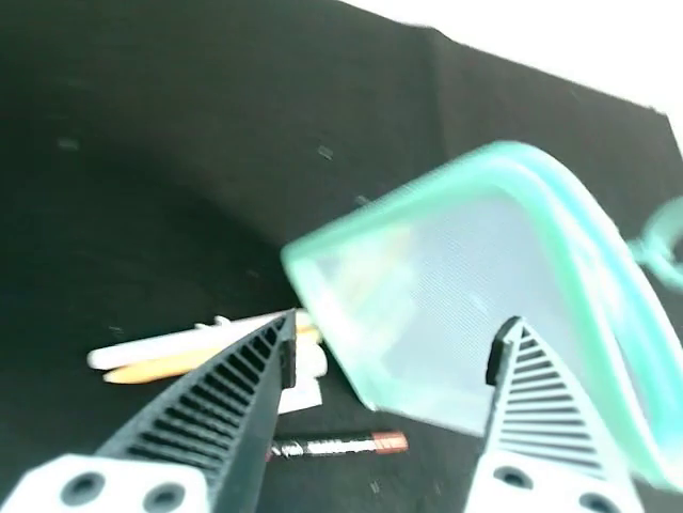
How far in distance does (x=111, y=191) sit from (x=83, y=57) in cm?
9.6

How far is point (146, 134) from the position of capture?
325 millimetres

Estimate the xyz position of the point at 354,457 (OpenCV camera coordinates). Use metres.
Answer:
(0.016, 0.137, 0.323)

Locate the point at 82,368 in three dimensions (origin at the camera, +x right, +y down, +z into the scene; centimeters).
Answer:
(-13.9, 6.6, 27.4)

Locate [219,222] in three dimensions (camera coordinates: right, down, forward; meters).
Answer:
(-0.076, -0.019, 0.329)

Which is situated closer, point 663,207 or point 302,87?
point 302,87

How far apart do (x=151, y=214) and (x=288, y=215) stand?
93 millimetres

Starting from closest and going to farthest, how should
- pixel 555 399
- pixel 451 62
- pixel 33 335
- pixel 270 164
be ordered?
1. pixel 555 399
2. pixel 33 335
3. pixel 270 164
4. pixel 451 62

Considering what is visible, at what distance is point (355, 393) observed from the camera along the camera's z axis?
1.101 ft

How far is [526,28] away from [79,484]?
583 millimetres

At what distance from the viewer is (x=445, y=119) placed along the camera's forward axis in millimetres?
441

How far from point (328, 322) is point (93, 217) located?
0.518 ft

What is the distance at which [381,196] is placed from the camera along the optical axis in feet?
1.276

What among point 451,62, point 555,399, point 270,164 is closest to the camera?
point 555,399

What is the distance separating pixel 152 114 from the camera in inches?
13.01

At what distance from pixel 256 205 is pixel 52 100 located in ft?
0.466

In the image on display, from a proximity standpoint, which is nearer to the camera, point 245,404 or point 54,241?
point 245,404

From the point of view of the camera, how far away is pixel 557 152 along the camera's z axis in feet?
1.618

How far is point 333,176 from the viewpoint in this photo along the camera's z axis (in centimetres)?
37.5

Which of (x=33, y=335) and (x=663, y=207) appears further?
(x=663, y=207)

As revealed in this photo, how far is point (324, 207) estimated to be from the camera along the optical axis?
36.5cm

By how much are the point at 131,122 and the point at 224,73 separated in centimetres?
8.0

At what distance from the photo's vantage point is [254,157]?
352 mm
